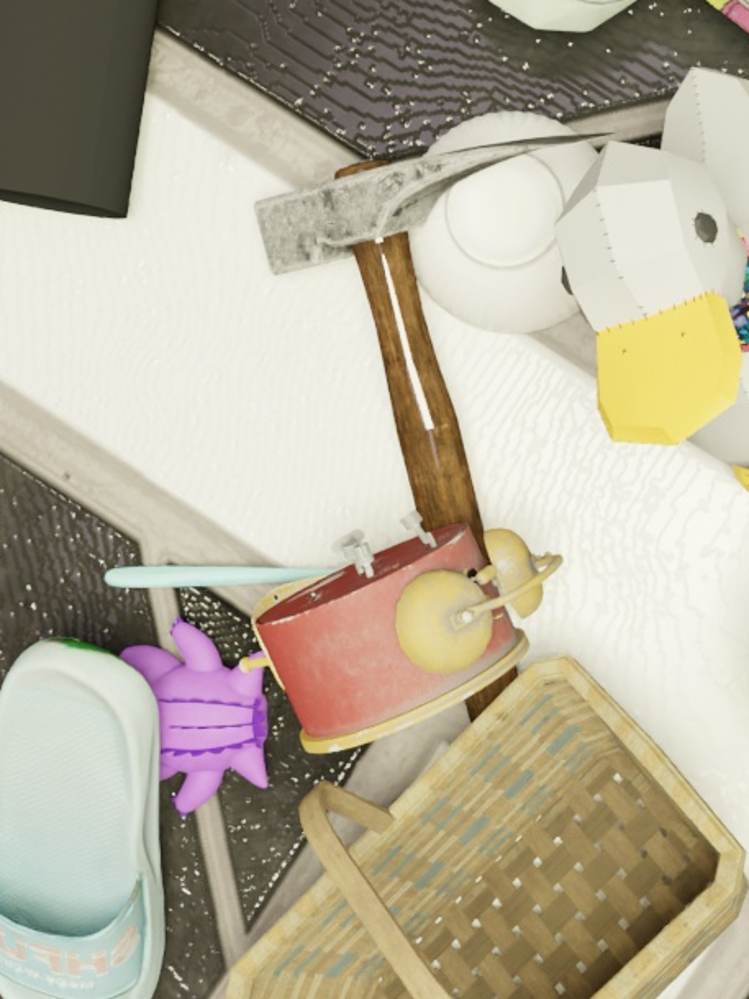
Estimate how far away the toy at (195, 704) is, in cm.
79.4
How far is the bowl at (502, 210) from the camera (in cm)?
77.5
